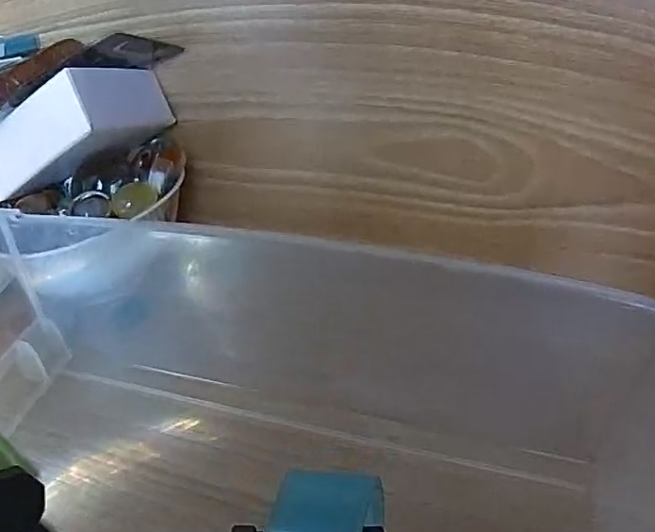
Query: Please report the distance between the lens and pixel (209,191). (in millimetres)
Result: 320
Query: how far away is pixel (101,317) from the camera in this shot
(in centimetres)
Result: 23.6
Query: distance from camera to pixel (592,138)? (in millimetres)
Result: 240
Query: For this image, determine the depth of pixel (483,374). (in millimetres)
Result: 184
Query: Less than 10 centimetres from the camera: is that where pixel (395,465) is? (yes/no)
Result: no
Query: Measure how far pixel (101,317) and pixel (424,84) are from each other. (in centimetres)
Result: 17.5
